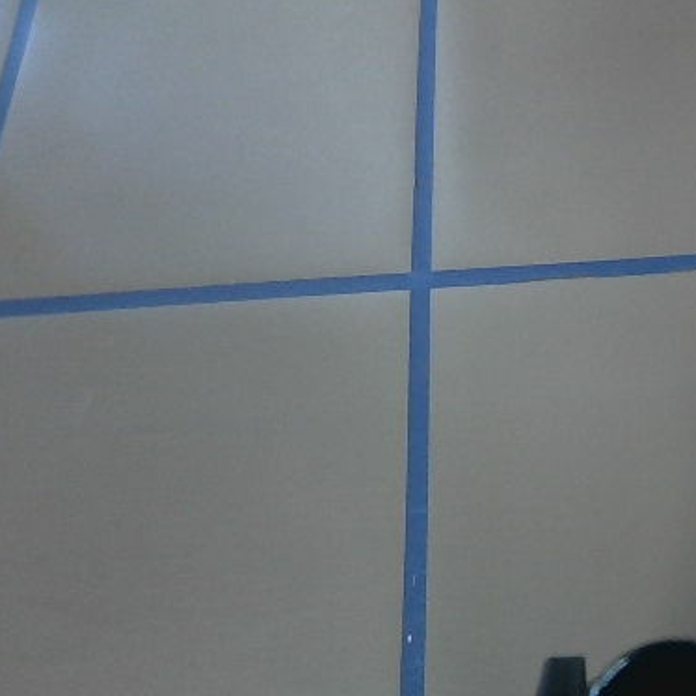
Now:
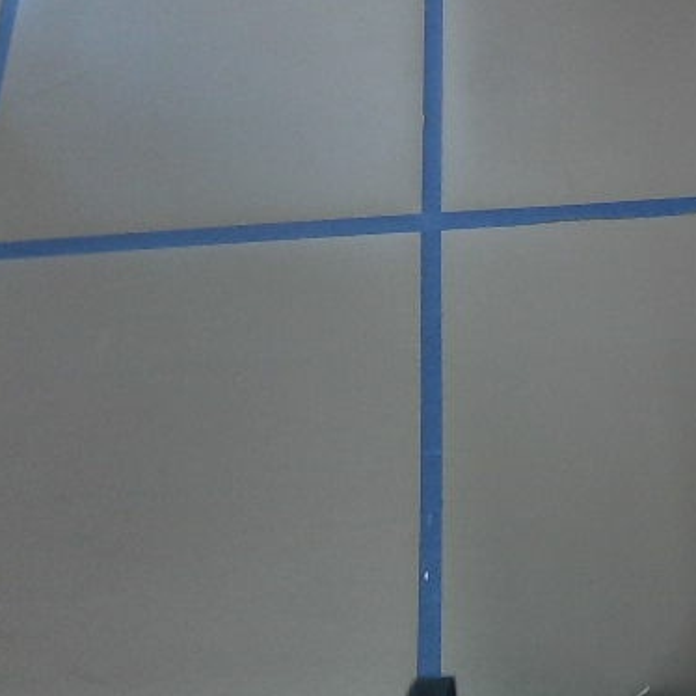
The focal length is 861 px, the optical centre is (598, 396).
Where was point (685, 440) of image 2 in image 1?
[676, 497]
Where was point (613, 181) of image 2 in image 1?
[601, 240]
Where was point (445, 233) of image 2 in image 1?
[434, 291]
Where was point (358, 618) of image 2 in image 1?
[337, 684]
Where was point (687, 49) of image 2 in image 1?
[674, 114]
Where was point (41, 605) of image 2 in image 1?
[8, 672]
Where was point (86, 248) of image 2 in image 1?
[73, 306]
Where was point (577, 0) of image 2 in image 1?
[567, 68]
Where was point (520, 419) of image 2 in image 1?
[507, 477]
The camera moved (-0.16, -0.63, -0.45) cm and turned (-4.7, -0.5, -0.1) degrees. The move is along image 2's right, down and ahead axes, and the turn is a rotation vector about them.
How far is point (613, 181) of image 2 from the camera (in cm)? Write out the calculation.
In image 1: (601, 240)
Lens distortion: small
Corrected for the turn = (601, 240) rotated by (4.7, 0.5, 0.1) degrees = (609, 166)
Parallax in y = 166 − 181 = -15 px
Pixels from centre = 166 − 396 = -230 px
Depth = (focal length × move down − pixels from centre × move ahead) ÷ parallax = (861 × (-0.63) − (-230) × (-0.45)) ÷ (-15) = (-542.43 − 103.5) ÷ (-15) = -645.93 ÷ (-15) = 43.1 cm
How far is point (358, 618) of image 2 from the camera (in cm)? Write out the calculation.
In image 1: (337, 684)
Lens distortion: small
Corrected for the turn = (337, 684) rotated by (4.7, 0.5, 0.1) degrees = (351, 606)
Parallax in y = 606 − 618 = -12 px
Pixels from centre = 606 − 396 = 210 px
Depth = (focal length × move down − pixels from centre × move ahead) ÷ parallax = (861 × (-0.63) − 210 × (-0.45)) ÷ (-12) = (-542.43 − (-94.5)) ÷ (-12) = -447.93 ÷ (-12) = 37.3 cm
